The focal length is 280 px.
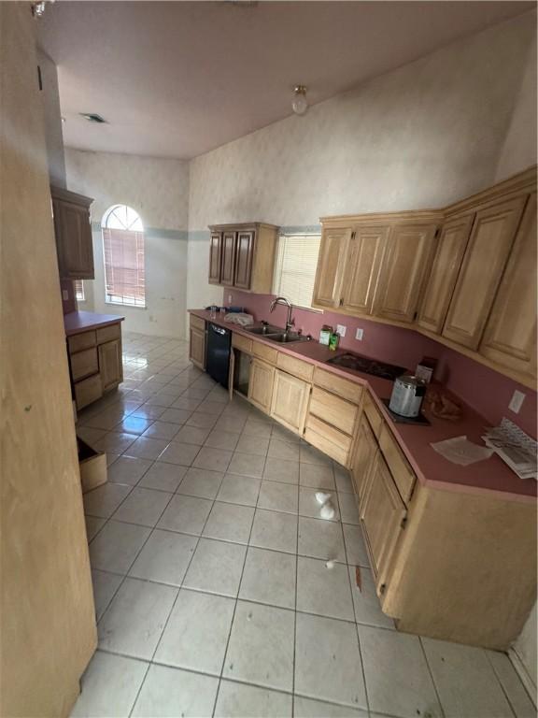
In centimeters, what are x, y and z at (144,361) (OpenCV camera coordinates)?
(-209, 4, 477)

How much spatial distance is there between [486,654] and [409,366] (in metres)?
1.79

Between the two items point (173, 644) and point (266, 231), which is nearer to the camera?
point (173, 644)

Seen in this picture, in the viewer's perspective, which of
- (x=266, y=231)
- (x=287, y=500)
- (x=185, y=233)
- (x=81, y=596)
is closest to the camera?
(x=81, y=596)

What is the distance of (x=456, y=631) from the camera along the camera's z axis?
55.6 inches

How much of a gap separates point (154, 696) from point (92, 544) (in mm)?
858

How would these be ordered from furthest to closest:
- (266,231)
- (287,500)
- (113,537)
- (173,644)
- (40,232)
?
1. (266,231)
2. (287,500)
3. (113,537)
4. (173,644)
5. (40,232)

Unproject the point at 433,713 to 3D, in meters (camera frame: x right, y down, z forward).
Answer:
(0.70, 1.50, 1.20)

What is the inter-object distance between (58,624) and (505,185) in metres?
2.58

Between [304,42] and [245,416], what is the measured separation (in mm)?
3356

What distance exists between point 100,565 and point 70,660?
1.96 ft

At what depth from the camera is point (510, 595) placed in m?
1.33

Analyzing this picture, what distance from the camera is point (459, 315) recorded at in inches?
66.1

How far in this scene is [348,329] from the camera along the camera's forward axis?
2.94m

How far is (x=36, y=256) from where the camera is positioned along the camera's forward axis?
778 mm

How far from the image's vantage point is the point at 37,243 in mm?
781

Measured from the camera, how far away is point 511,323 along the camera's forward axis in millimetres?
1299

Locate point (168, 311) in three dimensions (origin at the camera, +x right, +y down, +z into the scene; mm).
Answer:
(-2131, -1001, 6035)

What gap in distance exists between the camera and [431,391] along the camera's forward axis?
203 cm

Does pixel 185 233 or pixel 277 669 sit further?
pixel 185 233

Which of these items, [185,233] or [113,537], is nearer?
[113,537]

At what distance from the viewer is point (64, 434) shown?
954mm

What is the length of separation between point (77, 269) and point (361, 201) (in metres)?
3.13
